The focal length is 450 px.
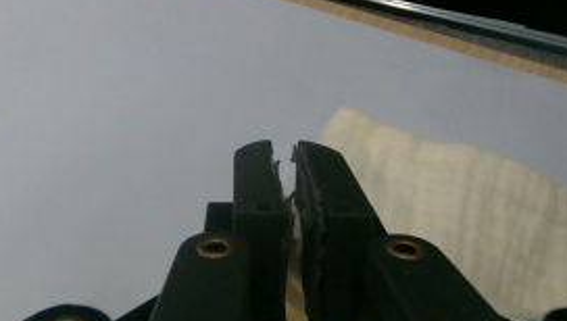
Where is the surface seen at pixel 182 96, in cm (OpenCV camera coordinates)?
(-5.2, -3.2, 23.3)

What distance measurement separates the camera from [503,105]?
0.235m

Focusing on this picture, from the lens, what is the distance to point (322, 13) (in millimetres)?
280

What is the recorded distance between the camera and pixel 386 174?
0.195 meters

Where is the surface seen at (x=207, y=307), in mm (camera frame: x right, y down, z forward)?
(-11, 21, 63)

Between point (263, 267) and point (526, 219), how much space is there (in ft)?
0.448

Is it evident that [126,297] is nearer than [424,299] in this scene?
No

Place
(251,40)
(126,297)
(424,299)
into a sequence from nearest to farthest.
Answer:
(424,299) < (126,297) < (251,40)

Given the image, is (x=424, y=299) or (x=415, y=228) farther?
(x=415, y=228)

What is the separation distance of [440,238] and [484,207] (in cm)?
2.4

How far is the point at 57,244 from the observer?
0.584 feet

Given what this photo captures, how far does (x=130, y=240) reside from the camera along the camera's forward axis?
0.592 ft

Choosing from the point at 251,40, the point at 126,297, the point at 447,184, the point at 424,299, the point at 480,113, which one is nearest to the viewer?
the point at 424,299

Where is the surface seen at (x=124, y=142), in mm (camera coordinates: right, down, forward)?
(-76, -8, 213)

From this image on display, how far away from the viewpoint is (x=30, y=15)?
0.275 m

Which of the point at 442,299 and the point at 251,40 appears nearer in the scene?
the point at 442,299

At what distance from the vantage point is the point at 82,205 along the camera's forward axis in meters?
0.190

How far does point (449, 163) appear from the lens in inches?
7.74

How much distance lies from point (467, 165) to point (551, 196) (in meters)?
0.035

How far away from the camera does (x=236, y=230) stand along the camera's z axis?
0.281 ft

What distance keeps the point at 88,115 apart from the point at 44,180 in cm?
4.2

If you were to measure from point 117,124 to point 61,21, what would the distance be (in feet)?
0.324

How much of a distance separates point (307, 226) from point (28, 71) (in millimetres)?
217
